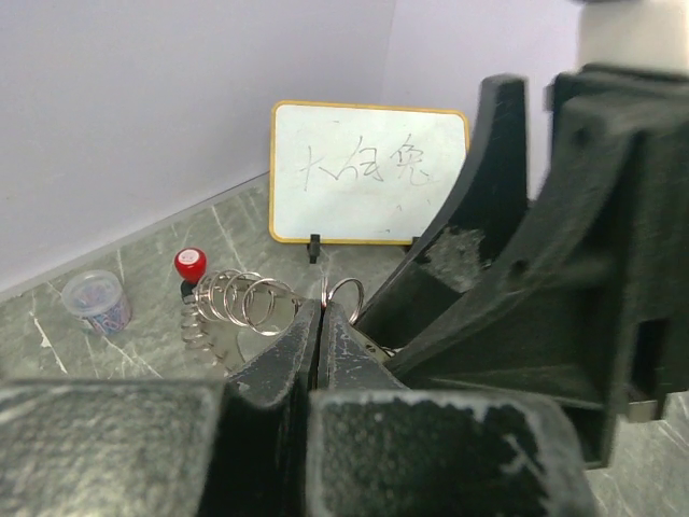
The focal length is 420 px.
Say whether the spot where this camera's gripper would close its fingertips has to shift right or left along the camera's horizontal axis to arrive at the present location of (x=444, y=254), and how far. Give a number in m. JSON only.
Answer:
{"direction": "right", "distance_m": 0.038}

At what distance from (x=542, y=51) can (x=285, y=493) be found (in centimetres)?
66.5

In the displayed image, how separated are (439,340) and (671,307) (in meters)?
0.057

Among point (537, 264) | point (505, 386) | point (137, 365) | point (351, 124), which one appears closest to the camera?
point (537, 264)

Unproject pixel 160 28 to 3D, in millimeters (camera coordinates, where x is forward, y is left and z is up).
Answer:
(482, 211, 269)

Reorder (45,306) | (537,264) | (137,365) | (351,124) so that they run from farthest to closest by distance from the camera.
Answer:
(351,124)
(45,306)
(137,365)
(537,264)

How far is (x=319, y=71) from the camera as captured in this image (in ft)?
2.256

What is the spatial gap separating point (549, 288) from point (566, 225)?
0.019m

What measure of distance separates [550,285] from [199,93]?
575mm

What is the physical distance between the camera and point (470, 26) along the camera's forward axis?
0.627 m

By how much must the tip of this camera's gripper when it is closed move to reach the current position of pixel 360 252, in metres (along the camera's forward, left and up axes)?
(0.476, -0.023, 0.032)

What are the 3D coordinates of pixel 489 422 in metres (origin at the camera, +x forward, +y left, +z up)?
(0.033, -0.011, -0.013)

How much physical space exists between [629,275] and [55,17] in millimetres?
526

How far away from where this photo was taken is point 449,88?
2.303 feet

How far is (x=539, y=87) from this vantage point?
1.953 ft

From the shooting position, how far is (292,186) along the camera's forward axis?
0.600 m

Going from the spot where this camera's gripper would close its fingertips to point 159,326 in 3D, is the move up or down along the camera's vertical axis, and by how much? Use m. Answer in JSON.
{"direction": "down", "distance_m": 0.060}

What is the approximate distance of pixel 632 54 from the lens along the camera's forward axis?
0.112 m

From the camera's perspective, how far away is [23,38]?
402mm

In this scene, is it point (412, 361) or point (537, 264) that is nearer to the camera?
point (537, 264)

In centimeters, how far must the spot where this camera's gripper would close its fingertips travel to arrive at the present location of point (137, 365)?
40.8

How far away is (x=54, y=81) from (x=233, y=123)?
241 millimetres

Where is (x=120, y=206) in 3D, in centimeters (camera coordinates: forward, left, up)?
(58.5, 31.2, 7.7)

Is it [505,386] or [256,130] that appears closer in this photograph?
[505,386]

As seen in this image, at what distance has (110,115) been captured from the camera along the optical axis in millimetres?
502

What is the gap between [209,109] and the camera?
59.3 cm

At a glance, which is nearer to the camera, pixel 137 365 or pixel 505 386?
pixel 505 386
